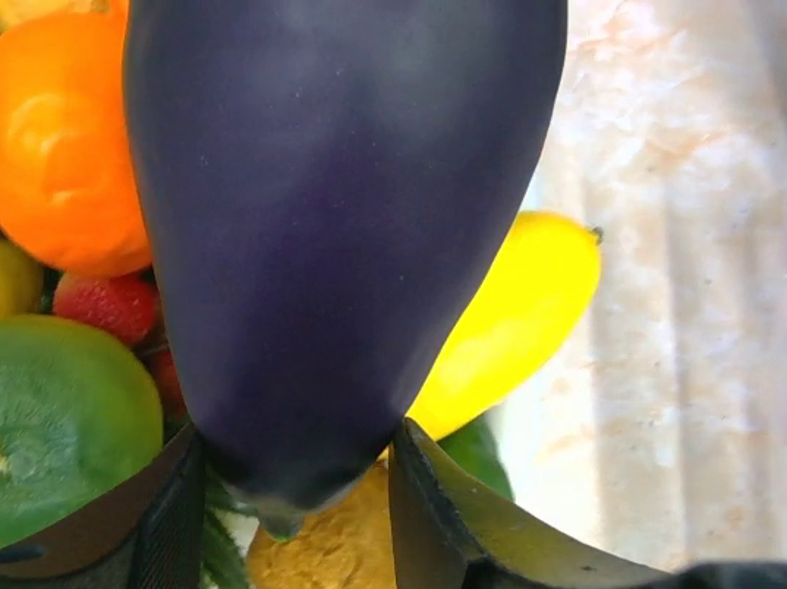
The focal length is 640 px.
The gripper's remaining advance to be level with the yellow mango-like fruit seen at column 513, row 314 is 2.2 inches.
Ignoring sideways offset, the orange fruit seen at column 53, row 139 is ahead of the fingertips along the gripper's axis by 3.2 inches.
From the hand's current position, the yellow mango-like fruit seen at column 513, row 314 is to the right.
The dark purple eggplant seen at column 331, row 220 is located 2.7 inches from the end effector's fingertips.
